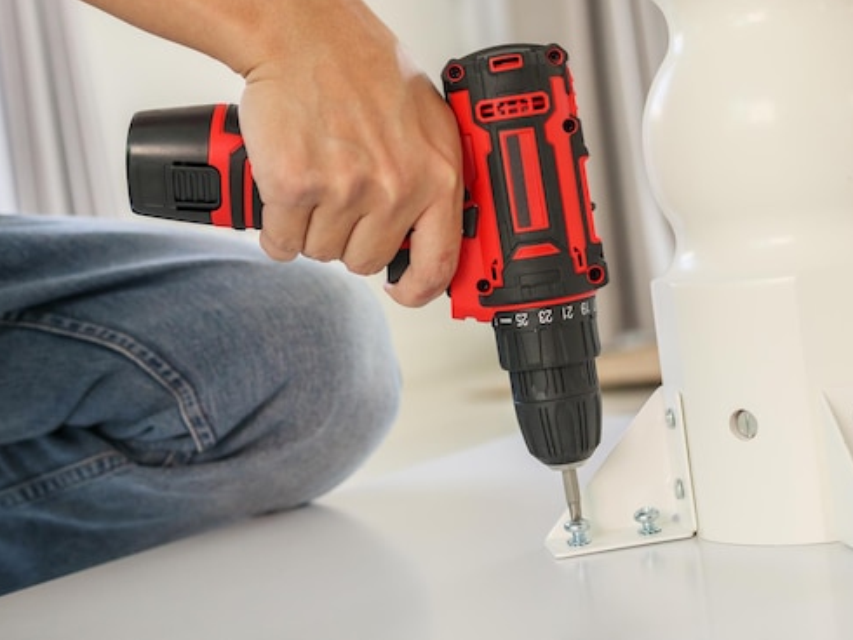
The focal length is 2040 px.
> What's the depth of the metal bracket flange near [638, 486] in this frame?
~79.6 cm
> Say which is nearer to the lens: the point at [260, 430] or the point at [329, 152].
the point at [329, 152]
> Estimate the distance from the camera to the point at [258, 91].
~74.5 cm
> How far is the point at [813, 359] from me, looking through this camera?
~73.4 cm
